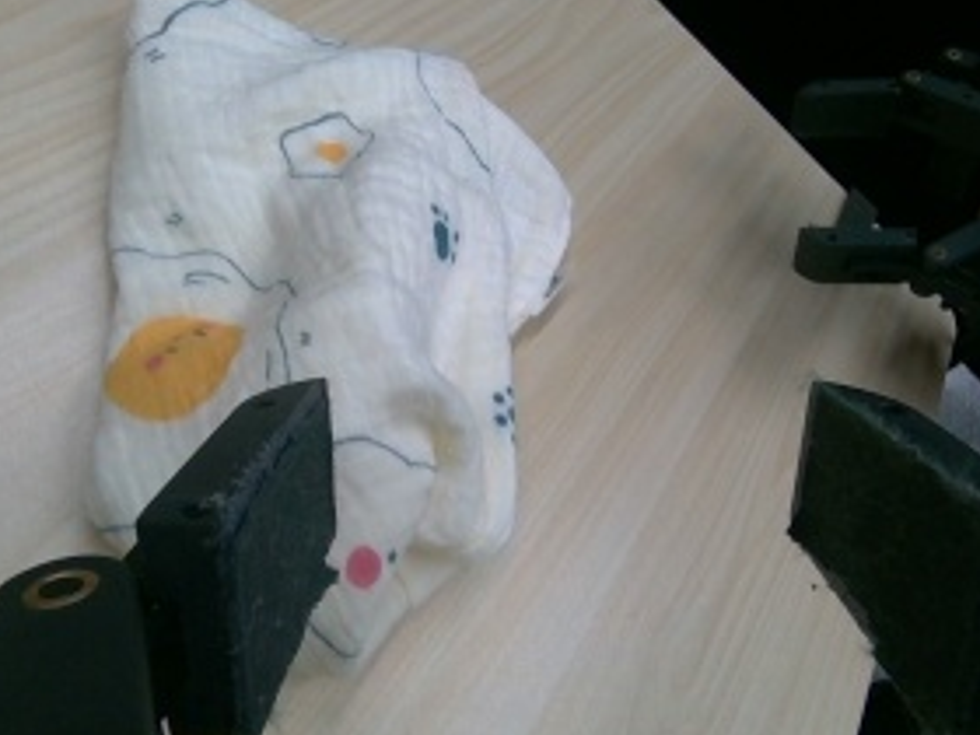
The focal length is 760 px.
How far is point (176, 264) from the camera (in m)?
0.198
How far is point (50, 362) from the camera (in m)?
0.187
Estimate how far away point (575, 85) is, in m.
0.345
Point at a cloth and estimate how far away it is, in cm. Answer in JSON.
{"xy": [344, 204], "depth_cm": 19.4}
